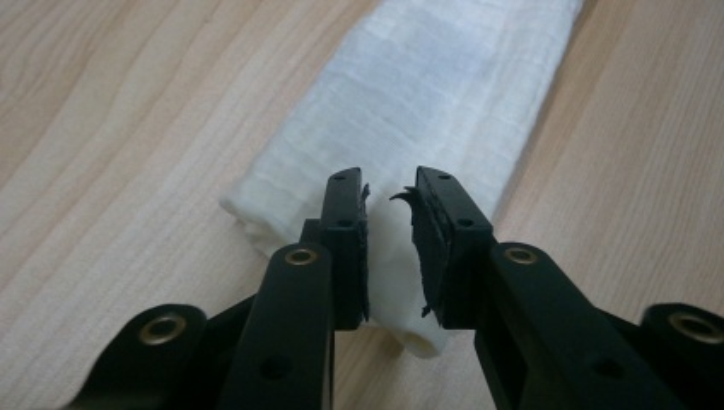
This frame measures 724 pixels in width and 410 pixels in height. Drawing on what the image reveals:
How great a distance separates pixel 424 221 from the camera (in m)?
0.094

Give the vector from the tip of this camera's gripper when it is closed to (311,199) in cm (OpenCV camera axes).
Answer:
(-2.5, -0.9, 0.2)

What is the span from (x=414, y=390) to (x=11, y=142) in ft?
0.530

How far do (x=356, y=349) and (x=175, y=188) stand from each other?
8.3 centimetres

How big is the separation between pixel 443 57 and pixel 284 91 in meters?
0.066

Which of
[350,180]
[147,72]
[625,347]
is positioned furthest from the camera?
[147,72]

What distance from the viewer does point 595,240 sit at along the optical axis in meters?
0.138

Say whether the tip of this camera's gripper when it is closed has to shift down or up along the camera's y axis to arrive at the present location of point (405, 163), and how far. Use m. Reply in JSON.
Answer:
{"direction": "up", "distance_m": 0.022}

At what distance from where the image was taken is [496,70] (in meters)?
0.153

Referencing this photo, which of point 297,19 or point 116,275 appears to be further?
point 297,19

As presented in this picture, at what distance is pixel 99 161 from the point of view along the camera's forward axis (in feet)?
0.427

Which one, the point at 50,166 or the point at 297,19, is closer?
the point at 50,166

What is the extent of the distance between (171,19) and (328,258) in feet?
0.453

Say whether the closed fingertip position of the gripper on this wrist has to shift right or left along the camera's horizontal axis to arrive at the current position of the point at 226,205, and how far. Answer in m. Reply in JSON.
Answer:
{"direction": "left", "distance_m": 0.056}

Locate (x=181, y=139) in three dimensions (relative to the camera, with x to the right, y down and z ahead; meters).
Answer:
(-0.066, -0.024, 0.136)

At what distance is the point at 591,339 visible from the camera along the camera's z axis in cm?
5.2

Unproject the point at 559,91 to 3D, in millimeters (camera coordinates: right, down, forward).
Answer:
(84, -49, 158)

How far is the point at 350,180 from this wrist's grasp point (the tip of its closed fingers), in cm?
2.4

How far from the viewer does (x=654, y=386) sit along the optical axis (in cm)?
4.5

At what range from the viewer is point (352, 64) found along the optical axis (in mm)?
145

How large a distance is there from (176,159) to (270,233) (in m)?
0.046

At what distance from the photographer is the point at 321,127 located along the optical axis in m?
0.133

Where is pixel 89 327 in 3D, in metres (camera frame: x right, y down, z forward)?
(-0.084, 0.038, 0.113)

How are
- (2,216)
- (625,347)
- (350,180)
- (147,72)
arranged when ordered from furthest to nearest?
(147,72), (2,216), (350,180), (625,347)

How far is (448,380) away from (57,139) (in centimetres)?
15.9

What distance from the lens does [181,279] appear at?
0.394 ft

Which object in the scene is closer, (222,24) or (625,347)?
(625,347)
